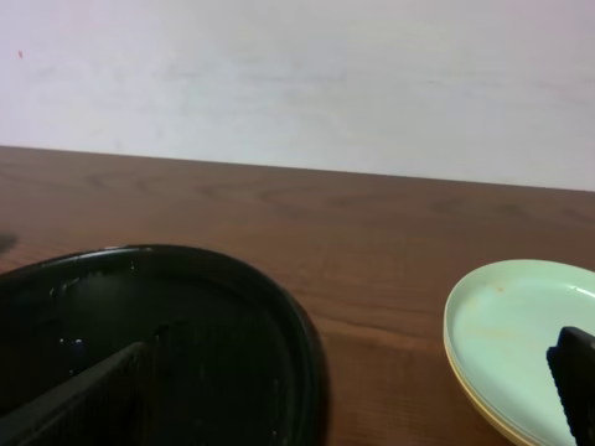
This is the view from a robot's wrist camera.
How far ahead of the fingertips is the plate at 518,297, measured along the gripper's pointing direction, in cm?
About 21.6 centimetres.
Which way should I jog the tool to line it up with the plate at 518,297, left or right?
Right.
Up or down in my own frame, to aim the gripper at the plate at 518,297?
Down.
